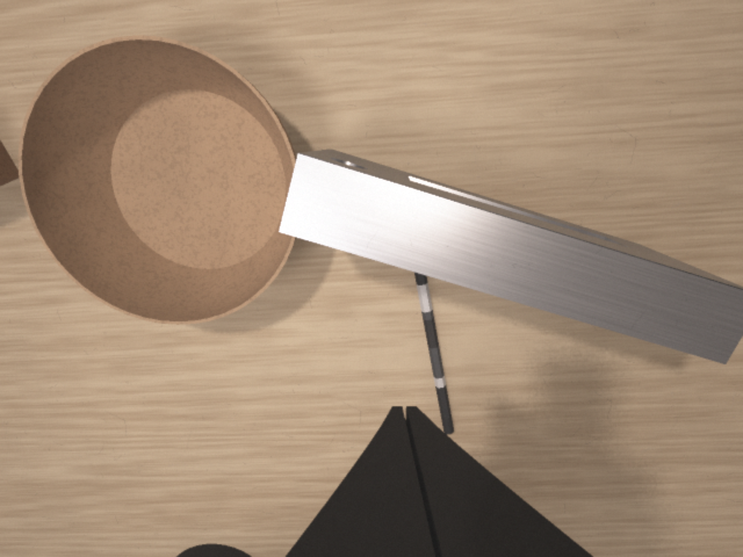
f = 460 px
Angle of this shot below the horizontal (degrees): 73
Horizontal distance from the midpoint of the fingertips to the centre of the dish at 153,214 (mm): 131
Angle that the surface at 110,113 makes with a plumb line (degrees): 27
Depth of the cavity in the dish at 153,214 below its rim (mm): 51
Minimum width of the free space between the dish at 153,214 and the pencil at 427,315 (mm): 79
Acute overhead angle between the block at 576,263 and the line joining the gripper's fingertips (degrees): 16
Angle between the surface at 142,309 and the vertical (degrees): 8
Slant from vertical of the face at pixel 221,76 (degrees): 19
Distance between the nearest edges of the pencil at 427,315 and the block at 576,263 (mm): 13
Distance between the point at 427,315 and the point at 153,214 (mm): 191
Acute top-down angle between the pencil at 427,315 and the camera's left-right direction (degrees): 78
